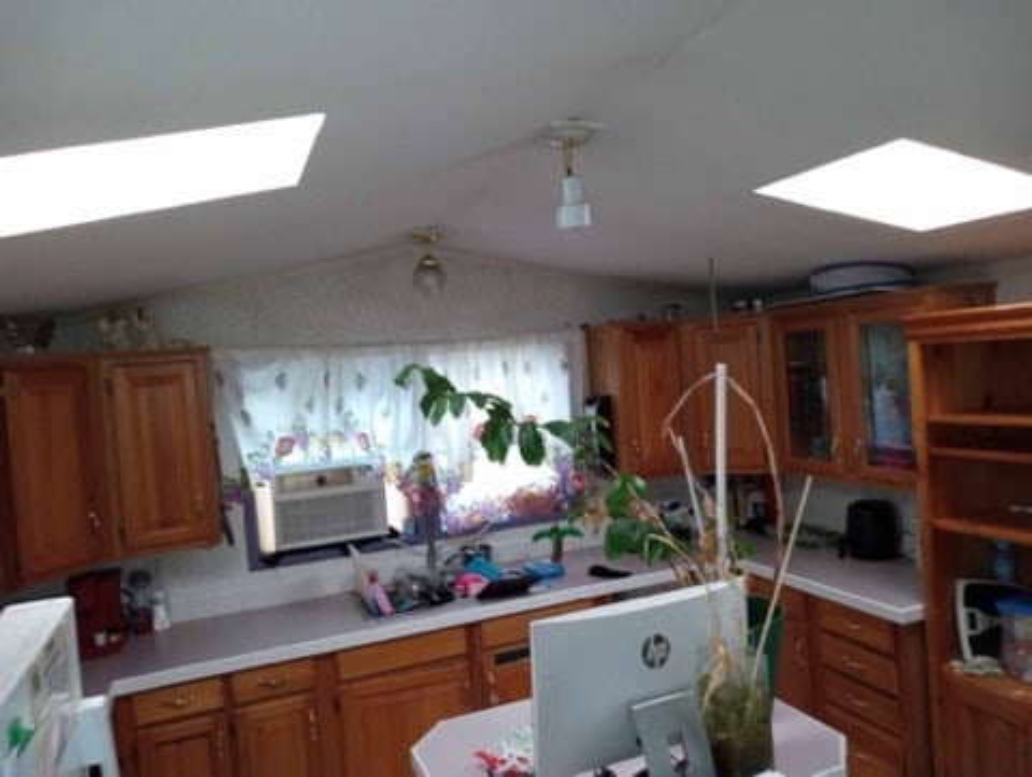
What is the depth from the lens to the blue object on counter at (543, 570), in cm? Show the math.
Opposite edges: (522, 569), (565, 569)
Actual span parallel to the image plane ~ 19.0 cm
Span in the image = 565 - 522 = 43 px
Focal length ~ 730 px
Distance = focal length * actual span / span in the image = 730 * 19.0 / 43 = 322.6 cm
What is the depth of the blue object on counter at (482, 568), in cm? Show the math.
Opposite edges: (466, 561), (504, 575)
Actual span parallel to the image plane ~ 18.1 cm
Span in the image = sqrt((504 - 466)**2 + (575 - 561)**2) = 40 px
Distance = focal length * actual span / span in the image = 730 * 18.1 / 40 = 330.3 cm
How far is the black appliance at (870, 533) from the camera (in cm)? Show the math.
Opposite edges: (870, 498), (870, 561)
Actual span parallel to the image plane ~ 27.5 cm
Span in the image = 561 - 498 = 63 px
Distance = focal length * actual span / span in the image = 730 * 27.5 / 63 = 318.7 cm
